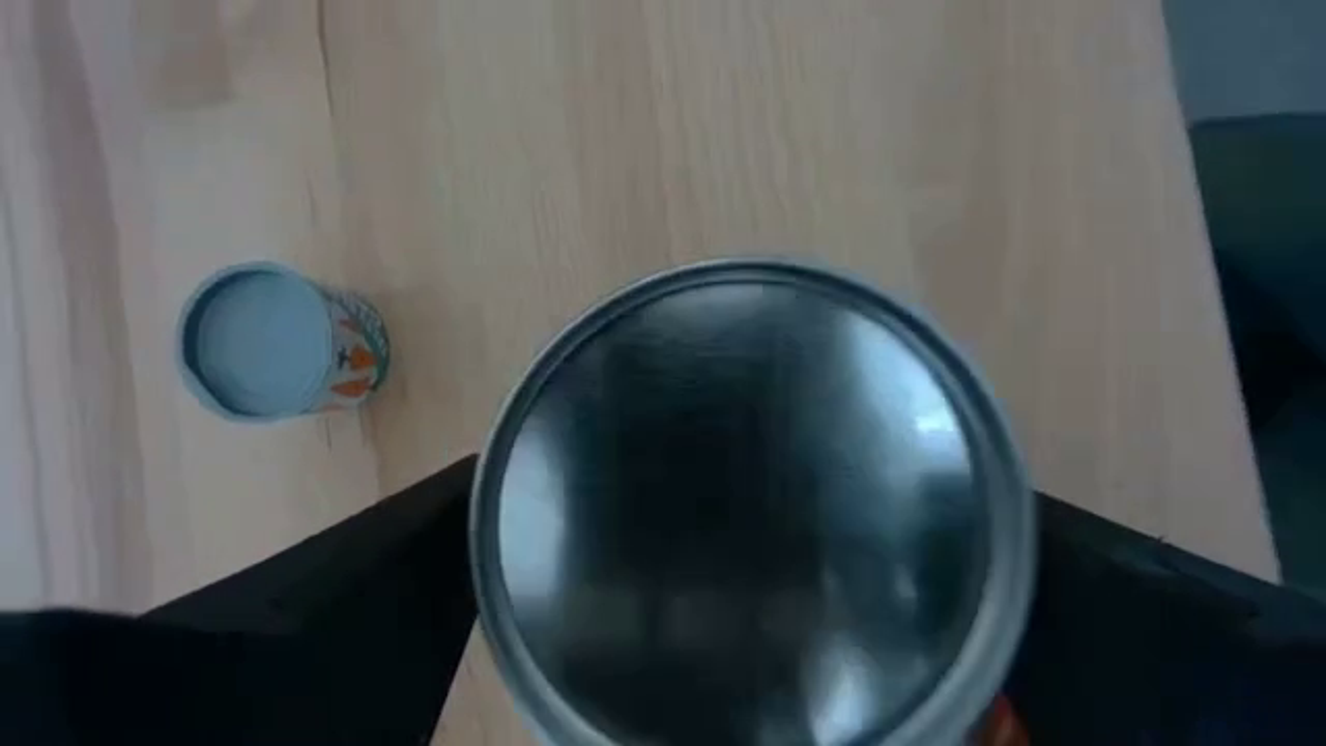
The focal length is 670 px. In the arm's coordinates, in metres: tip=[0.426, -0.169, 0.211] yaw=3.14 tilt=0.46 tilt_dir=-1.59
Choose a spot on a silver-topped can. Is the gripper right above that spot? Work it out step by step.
Silver-topped can: at (751, 504)
Spot straight below the gripper: (729, 495)
Offset right in the image ~ 0.000 m
Offset up in the image ~ 0.001 m
Image right, in the arm's axes = (cos(yaw), sin(yaw)) = (cos(3.14), sin(3.14)) = (-1.000, 0.002)
Image up, in the arm's axes = (-sin(yaw), cos(yaw)) = (-0.002, -1.000)
Move = offset right * image right + offset up * image up = 0.000 * (-1.000, 0.002) + 0.001 * (-0.002, -1.000) = (0.000, -0.001) m
Target = tip + move = (0.426, -0.169) + (0.000, -0.001) = (0.426, -0.170) m
Distance to move = sqrt(0.000**2 + (-0.001)**2) = 0.001 m
Lined up (within 0.02 m)? 0.001 < 0.02, so yes
